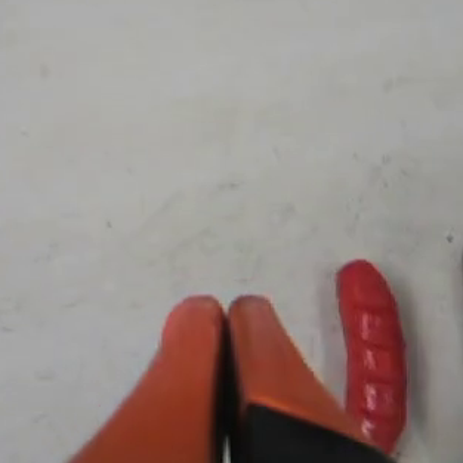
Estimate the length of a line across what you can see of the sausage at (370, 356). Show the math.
Physical size: about 2.5 cm
Opposite edges: (348, 358), (404, 354)
Apparent size = sqrt((404 - 348)^2 + (358 - 354)^2) = 56 px
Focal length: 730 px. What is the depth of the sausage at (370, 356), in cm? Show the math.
Distance = focal length * physical size / apparent size = 730 * 2.5 / 56 = 32.6 cm
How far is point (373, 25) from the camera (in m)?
0.444
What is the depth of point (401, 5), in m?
0.455
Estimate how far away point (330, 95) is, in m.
0.417
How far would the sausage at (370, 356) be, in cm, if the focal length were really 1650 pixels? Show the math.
Distance = focal length * physical size / apparent size = 1650 * 2.5 / 56 = 73.7 cm
